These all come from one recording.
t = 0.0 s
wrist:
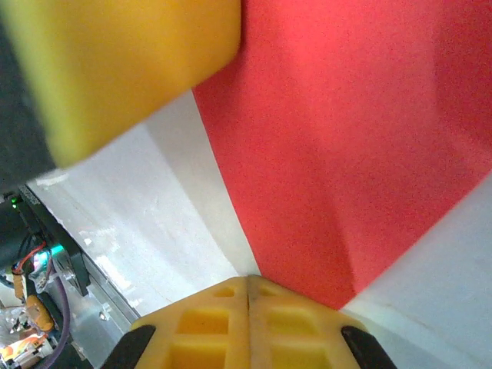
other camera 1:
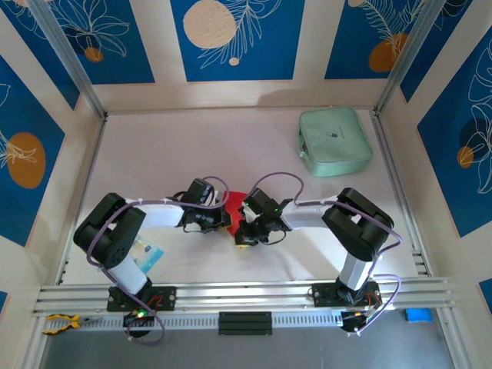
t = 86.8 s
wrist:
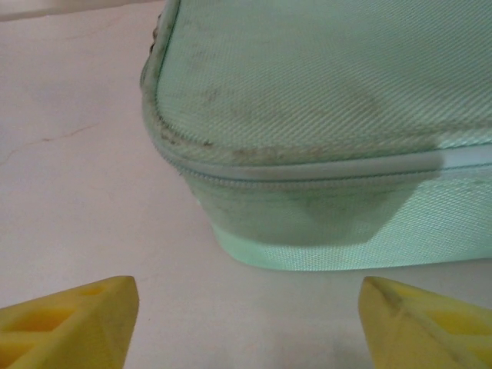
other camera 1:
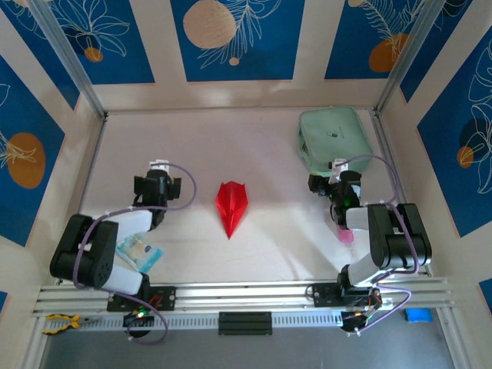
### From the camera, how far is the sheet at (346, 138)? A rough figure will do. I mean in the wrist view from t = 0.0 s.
5 cm

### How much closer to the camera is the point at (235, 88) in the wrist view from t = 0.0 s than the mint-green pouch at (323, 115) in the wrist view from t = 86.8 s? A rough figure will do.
2 cm

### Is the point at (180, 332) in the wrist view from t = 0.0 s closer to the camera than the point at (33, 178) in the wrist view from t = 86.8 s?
yep

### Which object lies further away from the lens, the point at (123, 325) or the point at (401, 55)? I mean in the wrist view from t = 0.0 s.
the point at (123, 325)

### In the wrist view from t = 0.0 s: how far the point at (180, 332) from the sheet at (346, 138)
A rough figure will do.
5 cm

